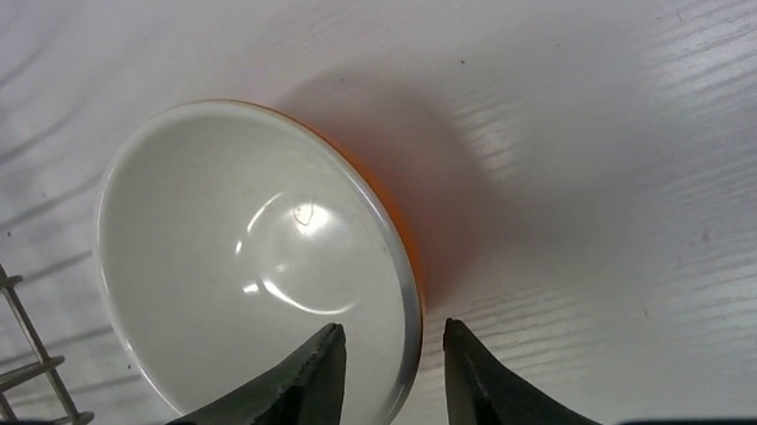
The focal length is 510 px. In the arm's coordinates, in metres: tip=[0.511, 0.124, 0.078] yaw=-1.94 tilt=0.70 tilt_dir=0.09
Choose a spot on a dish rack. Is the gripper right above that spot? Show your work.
Dish rack: pixel (44, 366)
Going straight down, the gripper lands at: (442, 288)
Error right in the picture ≈ -0.167 m
Error up in the picture ≈ -0.039 m
Picture right, in the arm's axes = (cos(yaw), sin(yaw)) = (cos(-1.94), sin(-1.94)) = (-0.361, -0.933)
Picture up, in the arm's axes = (-sin(yaw), cos(yaw)) = (0.933, -0.361)
Move = error right × picture right + error up × picture up = -0.167 × (-0.361, -0.933) + (-0.039) × (0.933, -0.361) = (0.024, 0.170) m
Target = tip + move = (0.511, 0.124) + (0.024, 0.170) = (0.535, 0.294) m
Distance to move = √(0.024² + 0.170²) = 0.172 m
Lined up (within 0.02 m)? 0.172 ≥ 0.02, so no
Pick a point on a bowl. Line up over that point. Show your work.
Bowl: pixel (246, 237)
Going straight down, the gripper lands at: (442, 288)
Error right in the picture ≈ -0.075 m
Error up in the picture ≈ 0.018 m
Picture right, in the arm's axes = (cos(yaw), sin(yaw)) = (cos(-1.94), sin(-1.94)) = (-0.361, -0.933)
Picture up, in the arm's axes = (-sin(yaw), cos(yaw)) = (0.933, -0.361)
Move = error right × picture right + error up × picture up = -0.075 × (-0.361, -0.933) + 0.018 × (0.933, -0.361) = (0.044, 0.063) m
Target = tip + move = (0.511, 0.124) + (0.044, 0.063) = (0.555, 0.187) m
Distance to move = √(0.044² + 0.063²) = 0.077 m
Lined up before moving (within 0.02 m)? 0.077 ≥ 0.02, so no
